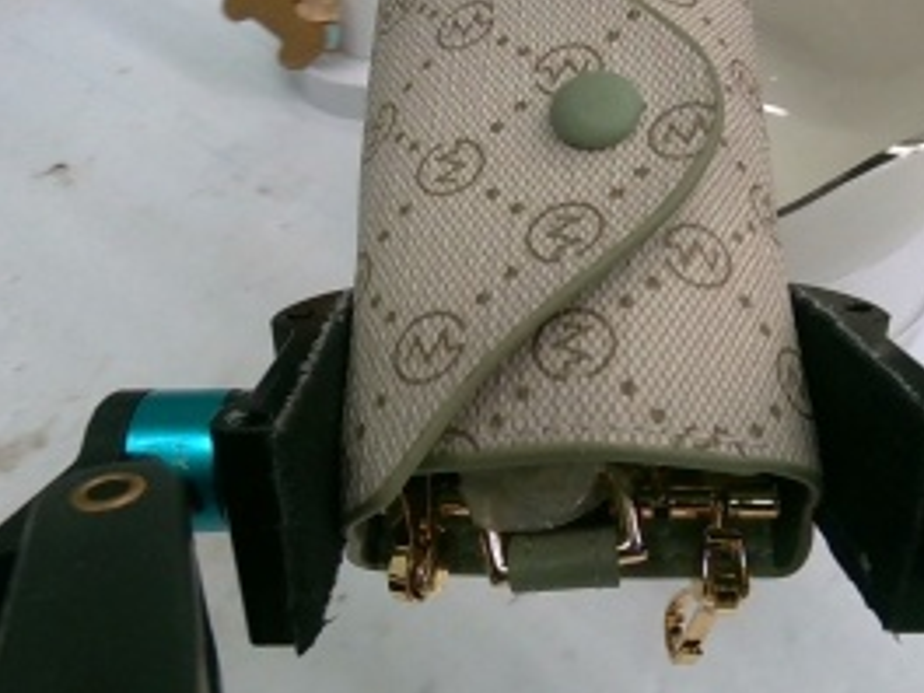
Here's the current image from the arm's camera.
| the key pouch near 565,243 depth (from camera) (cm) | 9 |
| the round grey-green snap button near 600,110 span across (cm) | 1 |
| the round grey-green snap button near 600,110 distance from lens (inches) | 4 |
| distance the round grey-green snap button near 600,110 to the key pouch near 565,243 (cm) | 2 |
